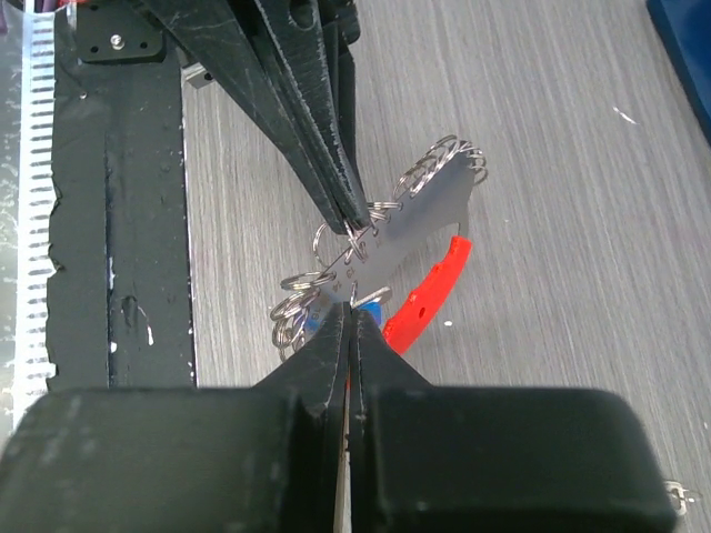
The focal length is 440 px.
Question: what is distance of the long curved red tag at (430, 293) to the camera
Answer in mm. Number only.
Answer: 246

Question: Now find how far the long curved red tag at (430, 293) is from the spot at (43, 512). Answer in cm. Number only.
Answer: 23

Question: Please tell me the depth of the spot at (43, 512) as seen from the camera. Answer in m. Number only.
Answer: 0.03

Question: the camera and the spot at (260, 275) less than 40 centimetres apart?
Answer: Yes

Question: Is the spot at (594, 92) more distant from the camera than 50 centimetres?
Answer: No

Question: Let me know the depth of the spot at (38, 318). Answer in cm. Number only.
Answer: 31

